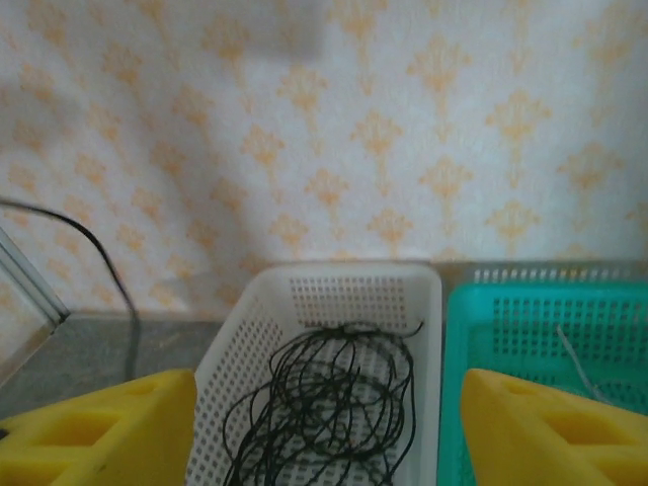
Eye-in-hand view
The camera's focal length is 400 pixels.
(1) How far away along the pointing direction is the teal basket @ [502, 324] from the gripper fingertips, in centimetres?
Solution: 30.7 centimetres
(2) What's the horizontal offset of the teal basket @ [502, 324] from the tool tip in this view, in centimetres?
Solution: right by 20.6 centimetres
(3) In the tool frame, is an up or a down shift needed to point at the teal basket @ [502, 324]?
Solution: down
